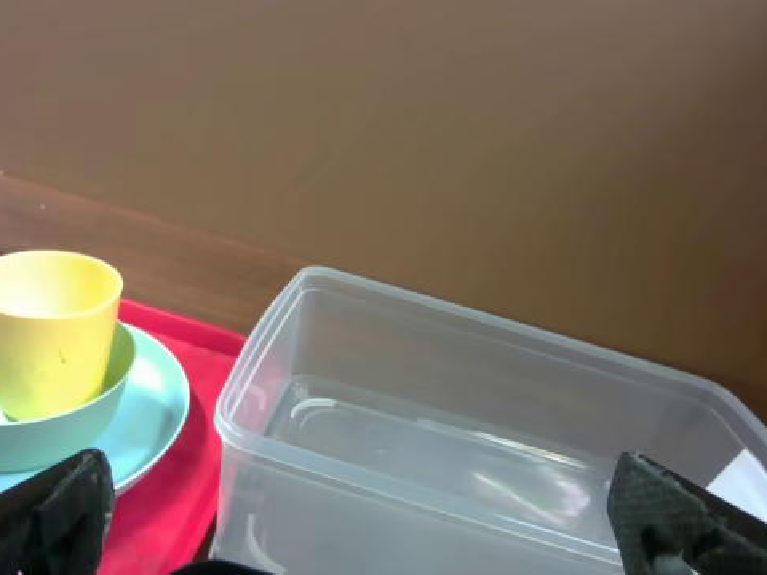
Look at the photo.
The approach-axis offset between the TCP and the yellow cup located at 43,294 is 19 centimeters.
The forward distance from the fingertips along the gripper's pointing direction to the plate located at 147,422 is 18 centimeters.
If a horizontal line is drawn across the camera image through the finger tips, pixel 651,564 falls below it.
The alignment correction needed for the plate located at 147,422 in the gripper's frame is 13 centimeters left and 14 centimeters down.
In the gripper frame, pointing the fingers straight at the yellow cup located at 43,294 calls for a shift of 18 centimeters left and 5 centimeters down.
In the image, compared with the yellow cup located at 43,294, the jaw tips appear lower.
